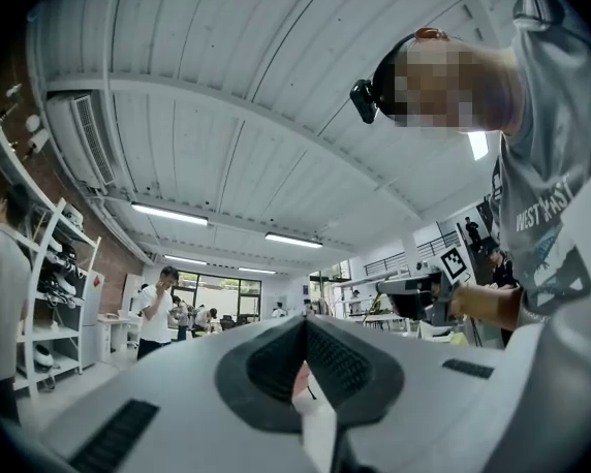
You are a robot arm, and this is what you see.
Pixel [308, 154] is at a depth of 167.5 cm.
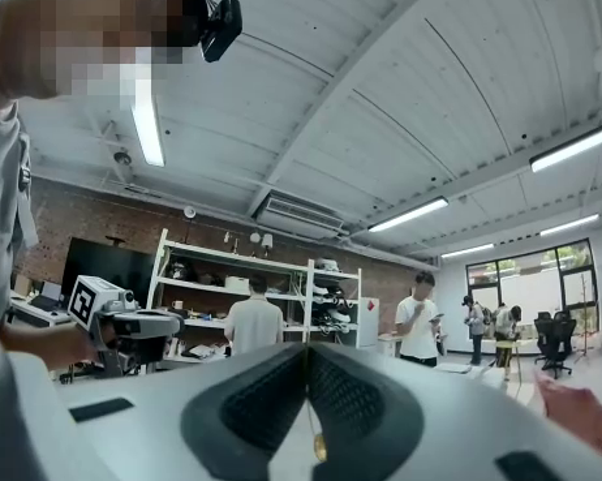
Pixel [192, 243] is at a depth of 271.8 cm.
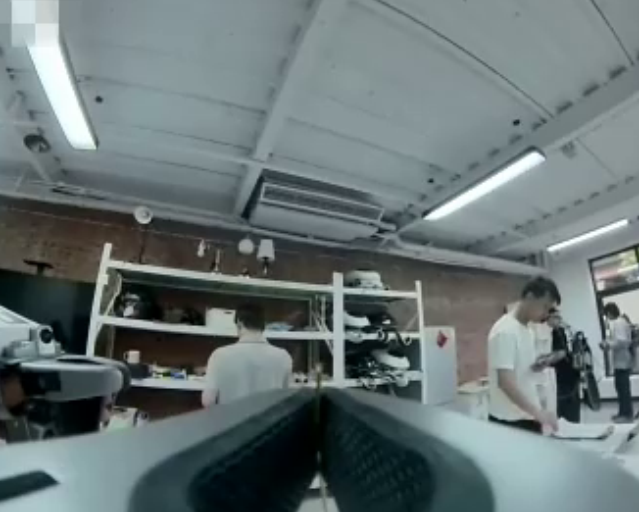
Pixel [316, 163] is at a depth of 252.9 cm.
